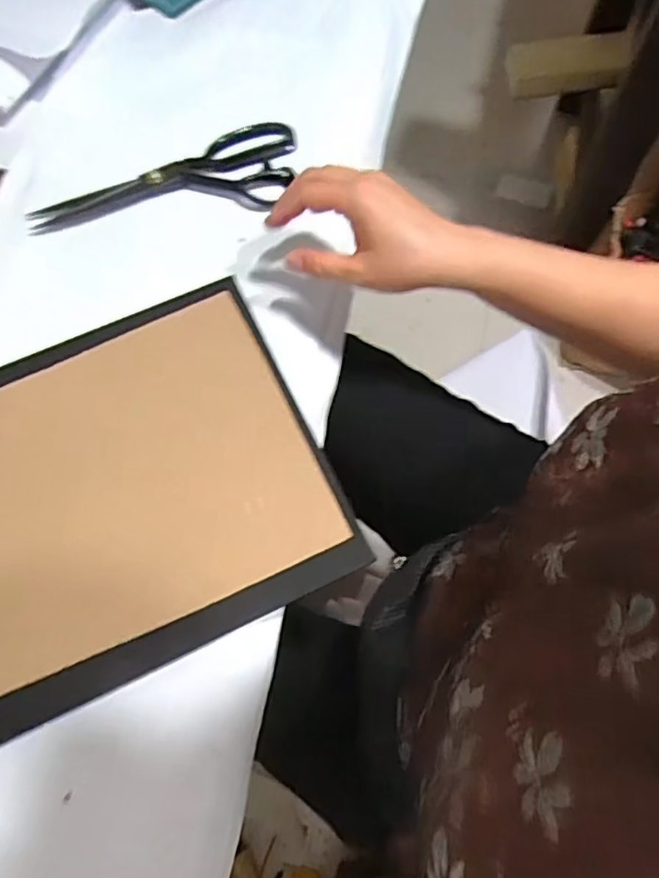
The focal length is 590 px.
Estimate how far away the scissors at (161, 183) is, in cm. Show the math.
Edge pixels: (32, 232), (296, 144)
Actual size parallel to the image plane ≈ 25.1 cm
Apparent size = √((296 − 32)² + (232 − 144)²) = 278 px
Distance = focal length × actual size / apparent size = 590 × 25.1 / 278 = 53.3 cm
